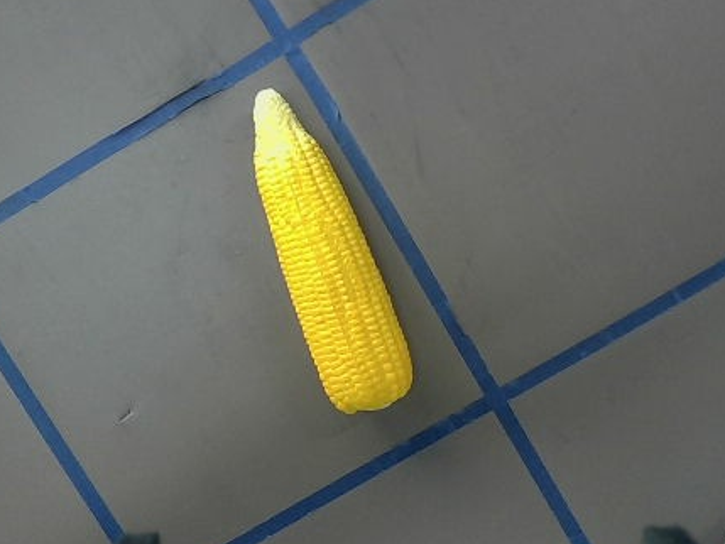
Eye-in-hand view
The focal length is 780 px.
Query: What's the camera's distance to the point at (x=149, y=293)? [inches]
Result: 17.8 in
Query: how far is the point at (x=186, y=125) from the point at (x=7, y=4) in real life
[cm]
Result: 12.1 cm
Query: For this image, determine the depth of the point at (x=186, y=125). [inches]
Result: 17.5 in
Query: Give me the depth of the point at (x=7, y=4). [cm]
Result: 43.3 cm
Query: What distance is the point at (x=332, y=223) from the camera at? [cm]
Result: 41.1 cm
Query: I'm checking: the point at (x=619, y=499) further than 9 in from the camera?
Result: Yes
